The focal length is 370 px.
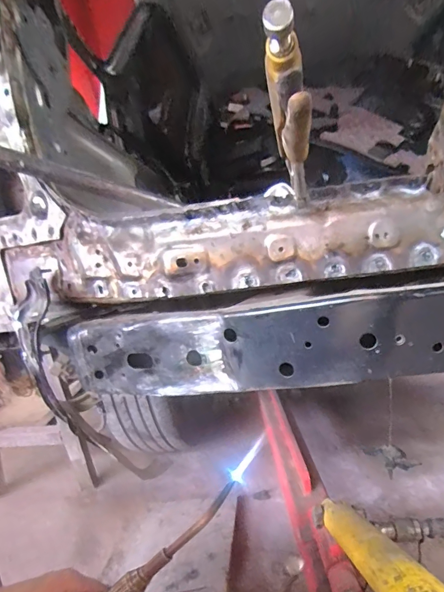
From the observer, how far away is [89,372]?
0.562m

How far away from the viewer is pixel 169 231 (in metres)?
0.500

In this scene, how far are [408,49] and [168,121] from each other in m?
1.339

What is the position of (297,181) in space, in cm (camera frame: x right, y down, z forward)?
(7.6, -10.5, 37.5)

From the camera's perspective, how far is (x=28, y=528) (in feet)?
3.529

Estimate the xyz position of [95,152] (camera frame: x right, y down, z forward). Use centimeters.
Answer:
(-28.8, -32.1, 100.4)

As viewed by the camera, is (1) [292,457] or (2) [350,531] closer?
(2) [350,531]

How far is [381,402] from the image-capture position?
1.272 m

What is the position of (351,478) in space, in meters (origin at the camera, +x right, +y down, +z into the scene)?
(0.429, 0.602, 1.073)

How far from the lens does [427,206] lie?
0.424m

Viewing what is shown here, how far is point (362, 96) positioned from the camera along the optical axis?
1.764 metres

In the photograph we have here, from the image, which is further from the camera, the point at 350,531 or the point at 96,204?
the point at 96,204

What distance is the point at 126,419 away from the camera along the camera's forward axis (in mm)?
1193

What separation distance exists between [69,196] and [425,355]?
531 millimetres

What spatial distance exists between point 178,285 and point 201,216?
3.65 inches

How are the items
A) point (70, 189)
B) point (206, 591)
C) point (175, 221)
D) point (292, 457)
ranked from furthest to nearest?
point (292, 457), point (206, 591), point (70, 189), point (175, 221)

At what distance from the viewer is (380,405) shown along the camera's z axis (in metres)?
1.266

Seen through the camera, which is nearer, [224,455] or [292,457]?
[292,457]

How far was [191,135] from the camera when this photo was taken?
2.354m

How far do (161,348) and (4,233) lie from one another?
33.8cm

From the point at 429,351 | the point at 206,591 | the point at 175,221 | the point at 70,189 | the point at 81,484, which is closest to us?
the point at 429,351

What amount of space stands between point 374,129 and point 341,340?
149.9 centimetres

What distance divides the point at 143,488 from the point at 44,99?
1.069m
